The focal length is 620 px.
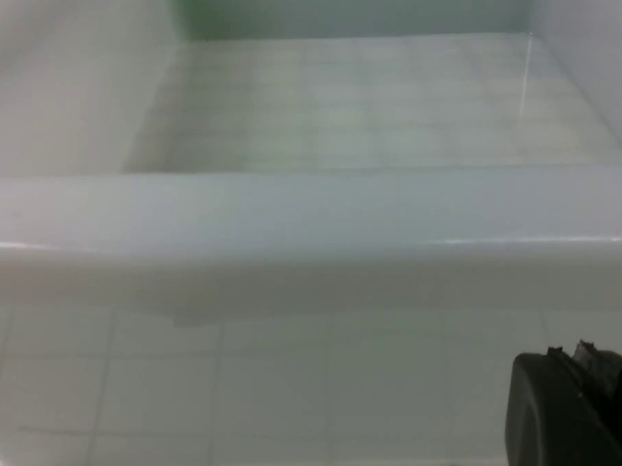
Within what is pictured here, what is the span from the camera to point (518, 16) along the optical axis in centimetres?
59.2

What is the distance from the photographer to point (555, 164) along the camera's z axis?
409 mm

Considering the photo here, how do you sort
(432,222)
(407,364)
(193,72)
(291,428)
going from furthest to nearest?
(193,72) > (291,428) > (407,364) > (432,222)

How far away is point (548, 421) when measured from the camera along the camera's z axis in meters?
0.093

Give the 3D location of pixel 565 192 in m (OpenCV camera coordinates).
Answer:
(0.052, -0.008, 0.125)

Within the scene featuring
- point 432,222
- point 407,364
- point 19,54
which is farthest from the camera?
point 19,54

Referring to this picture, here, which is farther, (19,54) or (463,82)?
(463,82)

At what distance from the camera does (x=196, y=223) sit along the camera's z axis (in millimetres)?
128

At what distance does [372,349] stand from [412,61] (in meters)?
0.442

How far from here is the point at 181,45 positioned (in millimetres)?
596

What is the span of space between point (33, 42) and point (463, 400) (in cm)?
27.3

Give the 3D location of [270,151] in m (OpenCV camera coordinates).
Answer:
(-0.028, -0.057, 0.437)

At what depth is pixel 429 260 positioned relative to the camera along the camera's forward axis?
0.401 feet

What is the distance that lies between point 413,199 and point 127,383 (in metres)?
0.105

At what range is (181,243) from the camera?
126 mm

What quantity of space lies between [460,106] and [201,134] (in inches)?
7.85

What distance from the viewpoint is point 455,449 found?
8.43 inches

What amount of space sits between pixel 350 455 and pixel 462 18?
489mm

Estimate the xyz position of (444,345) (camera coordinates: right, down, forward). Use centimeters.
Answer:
(3.4, 2.8, 15.5)

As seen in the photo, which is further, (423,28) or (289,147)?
(423,28)

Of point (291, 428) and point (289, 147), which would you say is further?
point (289, 147)

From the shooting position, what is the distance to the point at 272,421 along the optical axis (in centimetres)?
19.8
